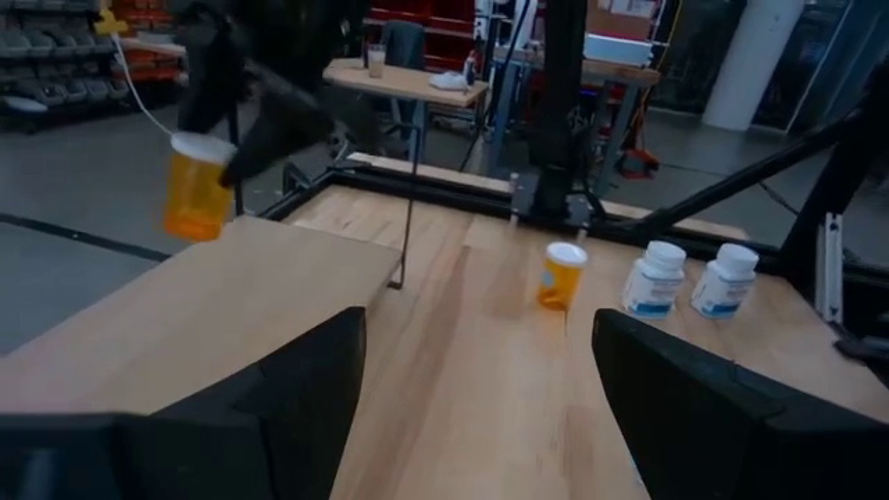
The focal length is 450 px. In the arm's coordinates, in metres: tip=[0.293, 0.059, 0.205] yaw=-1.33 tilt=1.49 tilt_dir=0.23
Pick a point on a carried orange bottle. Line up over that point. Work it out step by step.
Carried orange bottle: at (196, 188)
Spot straight below the gripper: below the picture
Gap right in the picture ≈ -0.175 m
Gap up in the picture ≈ 0.197 m
Picture right, in the arm's axes = (cos(yaw), sin(yaw)) = (cos(-1.33), sin(-1.33)) = (0.238, -0.971)
Picture up, in the arm's axes = (-sin(yaw), cos(yaw)) = (0.971, 0.238)
Move = gap right * picture right + gap up * picture up = -0.175 * (0.238, -0.971) + 0.197 * (0.971, 0.238) = (0.150, 0.217) m
Target = tip + move = (0.293, 0.059) + (0.150, 0.217) = (0.443, 0.276) m
Length of the move = sqrt(0.150^2 + 0.217^2) = 0.264 m
Already lined up (within 0.02 m)? 0.264 >= 0.02, so no
